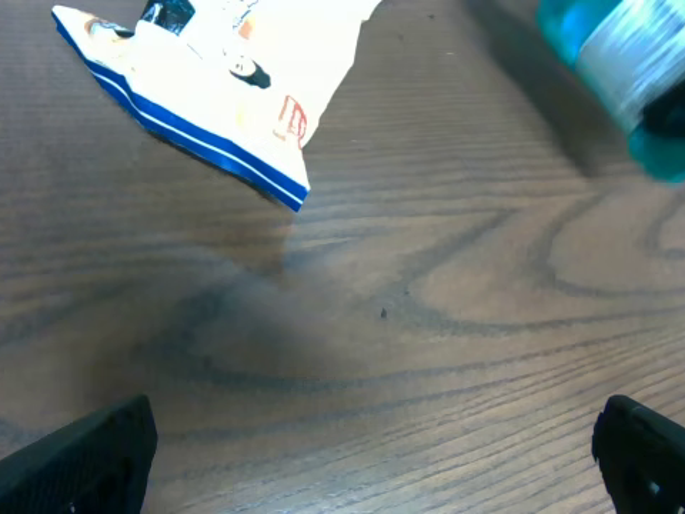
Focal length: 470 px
> Fingertips: closer than 100 millimetres to the blue mouthwash bottle?
(A) No
(B) Yes
(A)
> Fingertips: closer than 330 millimetres to the snack bag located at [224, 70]?
(A) Yes
(B) No
(A)
